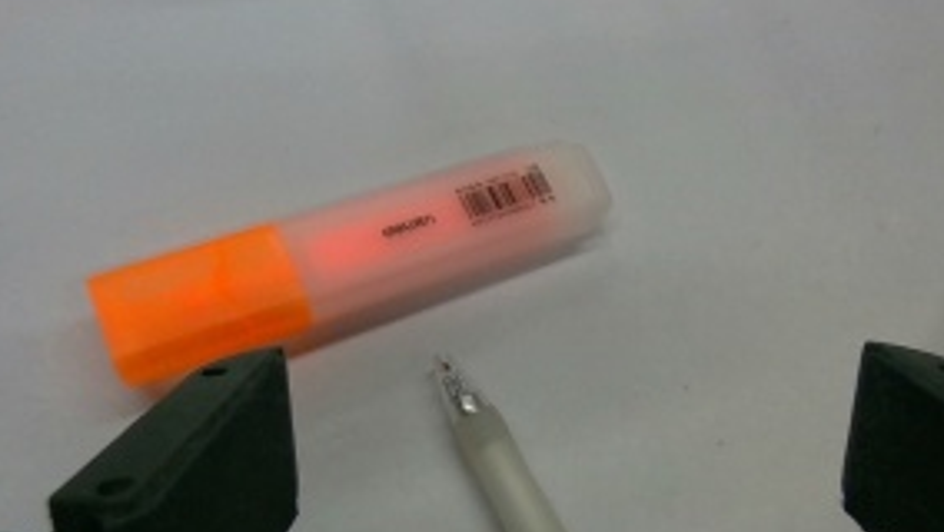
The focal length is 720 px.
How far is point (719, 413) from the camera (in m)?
0.185
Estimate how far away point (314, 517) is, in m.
0.155
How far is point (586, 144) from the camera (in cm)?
20.6
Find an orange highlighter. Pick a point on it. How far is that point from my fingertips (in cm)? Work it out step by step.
Where the fingertips would meet: pixel (576, 380), depth ≈ 11.4 cm
Orange highlighter: pixel (340, 261), depth ≈ 16.1 cm
Ahead = object depth - fingertip depth = 16.1 - 11.4 = 4.7 cm
Right of the fingertips ≈ -4.8 cm
Down from the fingertips ≈ -2.4 cm
Total distance = √(ahead² + right² + down²) = √(4.7² + (-4.8)² + (-2.4)²) = 7.1 cm
